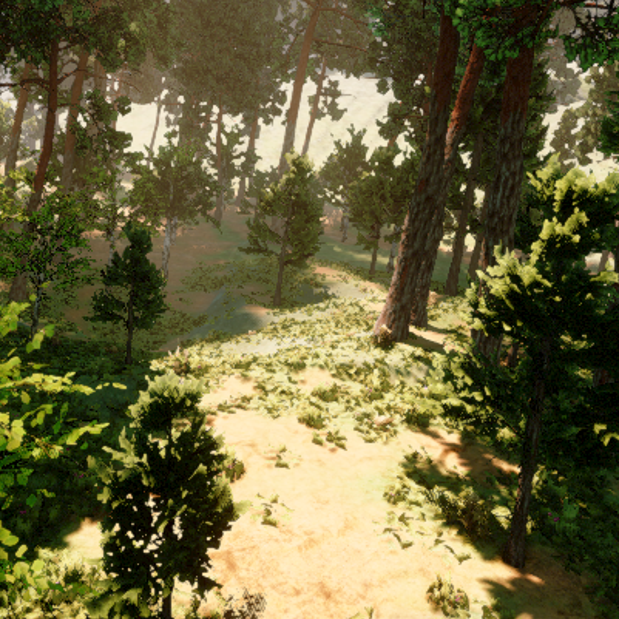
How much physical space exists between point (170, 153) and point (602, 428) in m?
29.2

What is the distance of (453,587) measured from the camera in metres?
7.95

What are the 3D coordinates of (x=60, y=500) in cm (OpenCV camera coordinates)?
(-438, 330, 886)

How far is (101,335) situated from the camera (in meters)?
26.3

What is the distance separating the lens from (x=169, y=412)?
236 inches

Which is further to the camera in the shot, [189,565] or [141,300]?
[141,300]

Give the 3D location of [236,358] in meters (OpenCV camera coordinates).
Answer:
(-2.10, 1.33, 14.24)

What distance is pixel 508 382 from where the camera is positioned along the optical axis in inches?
308

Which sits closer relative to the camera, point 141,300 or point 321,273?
point 141,300

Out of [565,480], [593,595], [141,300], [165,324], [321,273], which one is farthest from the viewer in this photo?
[321,273]

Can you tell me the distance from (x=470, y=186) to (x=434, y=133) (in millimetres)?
17512

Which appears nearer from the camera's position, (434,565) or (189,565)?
(189,565)

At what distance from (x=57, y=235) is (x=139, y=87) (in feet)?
158

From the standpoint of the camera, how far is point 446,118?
14.4 meters

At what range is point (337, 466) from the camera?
10.6 metres

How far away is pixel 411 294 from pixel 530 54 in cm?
756

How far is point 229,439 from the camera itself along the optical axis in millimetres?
11108

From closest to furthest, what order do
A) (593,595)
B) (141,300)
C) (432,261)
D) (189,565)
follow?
(189,565) → (593,595) → (141,300) → (432,261)

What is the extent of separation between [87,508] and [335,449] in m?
5.03

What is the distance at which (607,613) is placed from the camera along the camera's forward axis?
7652 millimetres

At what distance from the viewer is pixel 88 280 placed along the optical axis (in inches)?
713

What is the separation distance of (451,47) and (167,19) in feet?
81.1

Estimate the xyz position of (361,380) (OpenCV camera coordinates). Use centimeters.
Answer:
(145, 193, 1454)
